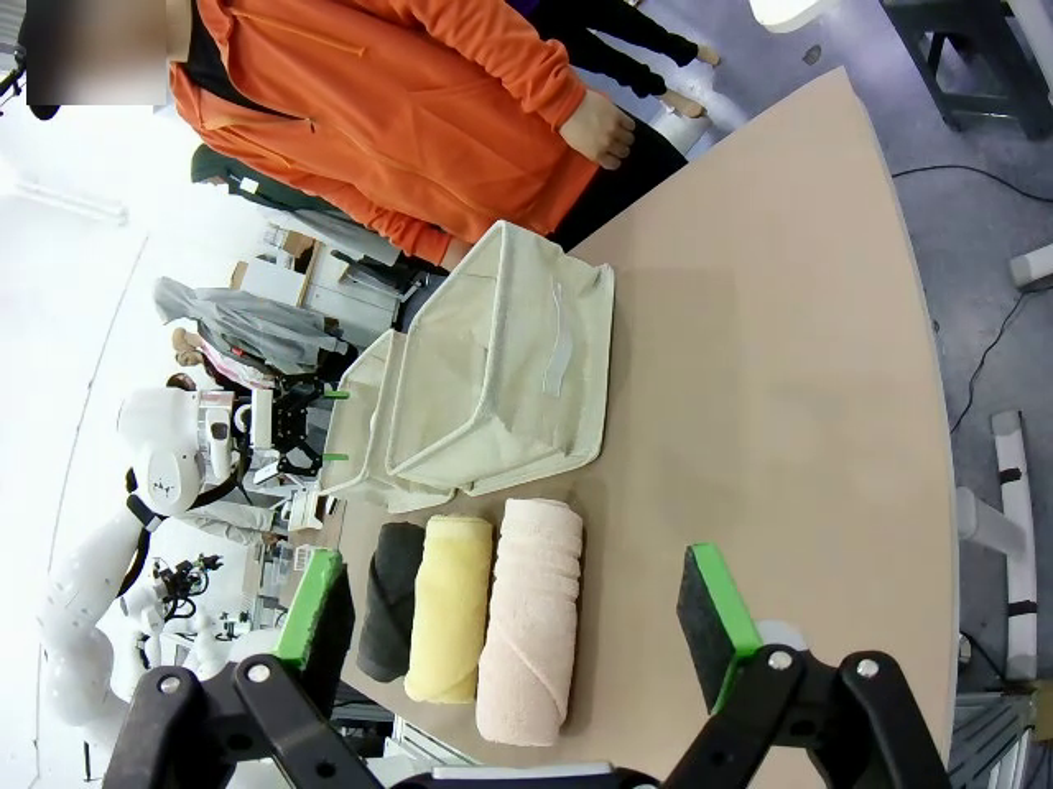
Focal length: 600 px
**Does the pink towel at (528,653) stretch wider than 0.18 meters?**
No

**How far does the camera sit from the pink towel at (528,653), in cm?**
About 46.3 centimeters from the camera.

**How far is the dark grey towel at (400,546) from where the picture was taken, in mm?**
It's about 791 millimeters away.

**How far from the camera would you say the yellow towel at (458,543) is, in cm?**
63.9 centimeters or so.

